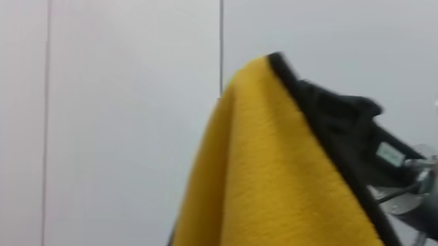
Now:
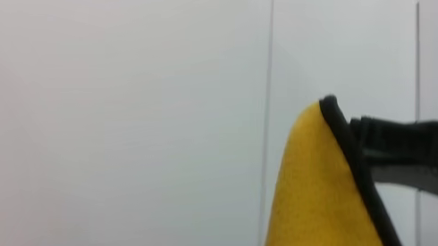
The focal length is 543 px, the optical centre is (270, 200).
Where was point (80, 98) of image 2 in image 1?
out of view
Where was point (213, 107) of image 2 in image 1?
out of view
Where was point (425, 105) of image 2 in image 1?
[228, 39]
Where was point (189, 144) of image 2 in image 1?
out of view
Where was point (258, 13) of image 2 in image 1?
out of view
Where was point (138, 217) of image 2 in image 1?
out of view
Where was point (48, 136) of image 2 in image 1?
out of view
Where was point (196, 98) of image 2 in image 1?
out of view
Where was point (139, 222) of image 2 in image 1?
out of view
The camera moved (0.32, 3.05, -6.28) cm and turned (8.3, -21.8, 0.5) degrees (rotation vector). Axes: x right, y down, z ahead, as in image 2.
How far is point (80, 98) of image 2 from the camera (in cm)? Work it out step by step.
Match in image 1: out of view, so can't triangulate
Estimated depth: about 51.5 cm
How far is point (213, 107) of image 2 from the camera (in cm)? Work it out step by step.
Match in image 1: out of view, so can't triangulate
Estimated depth: about 61.9 cm
